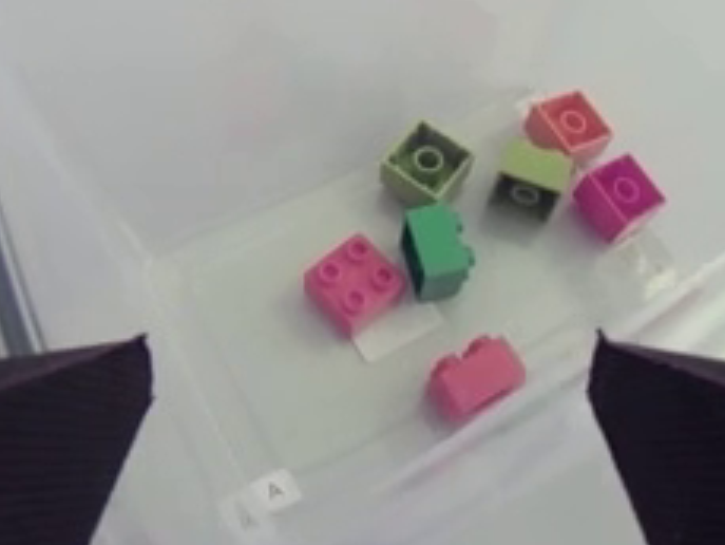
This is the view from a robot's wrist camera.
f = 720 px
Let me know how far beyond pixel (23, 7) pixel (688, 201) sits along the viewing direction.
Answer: The distance from the camera to pixel (688, 201) minus the distance to pixel (23, 7) comes out to 0.157 m.
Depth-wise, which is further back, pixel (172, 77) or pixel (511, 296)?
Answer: Given pixel (172, 77) and pixel (511, 296), the farther one from the lens is pixel (511, 296).
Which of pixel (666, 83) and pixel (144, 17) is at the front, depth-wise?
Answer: Measured from the camera, the closer of pixel (666, 83) and pixel (144, 17) is pixel (144, 17).
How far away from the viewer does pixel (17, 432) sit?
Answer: Pixel (17, 432) is at a depth of 0.072 m.
